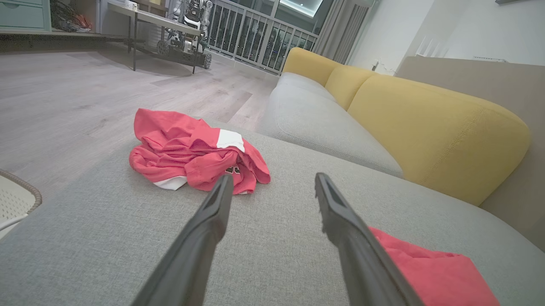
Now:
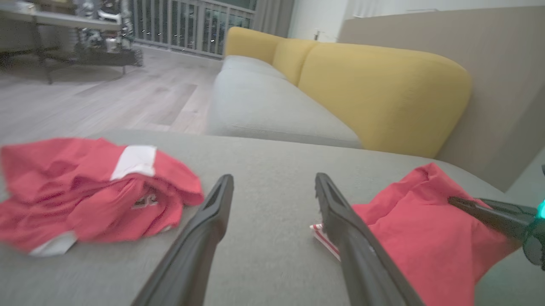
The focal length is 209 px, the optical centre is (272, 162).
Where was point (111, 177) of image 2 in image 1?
[217, 146]
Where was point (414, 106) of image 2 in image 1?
[465, 150]
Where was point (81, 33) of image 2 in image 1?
[165, 32]
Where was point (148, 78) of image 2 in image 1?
[211, 80]
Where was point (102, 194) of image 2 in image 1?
[211, 155]
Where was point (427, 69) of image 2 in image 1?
[484, 116]
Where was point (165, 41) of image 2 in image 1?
[231, 50]
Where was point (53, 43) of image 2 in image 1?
[142, 37]
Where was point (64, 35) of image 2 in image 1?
[151, 31]
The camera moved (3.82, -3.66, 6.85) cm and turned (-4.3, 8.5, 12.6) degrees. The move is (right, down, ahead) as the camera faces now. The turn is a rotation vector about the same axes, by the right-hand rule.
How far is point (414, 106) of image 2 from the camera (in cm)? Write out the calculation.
In image 1: (465, 150)
Lens distortion: too large to triangulate
Depth by eye ≈ 70.4 cm
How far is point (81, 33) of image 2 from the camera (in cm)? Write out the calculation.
In image 1: (165, 32)
Lens distortion: too large to triangulate
Depth by eye ≈ 218.8 cm
